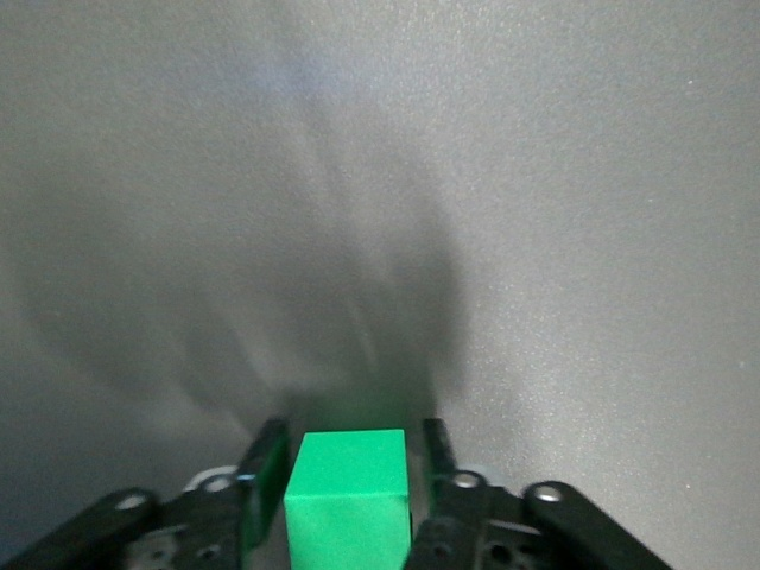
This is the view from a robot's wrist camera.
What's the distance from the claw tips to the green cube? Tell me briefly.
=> I estimate 0.046 m.
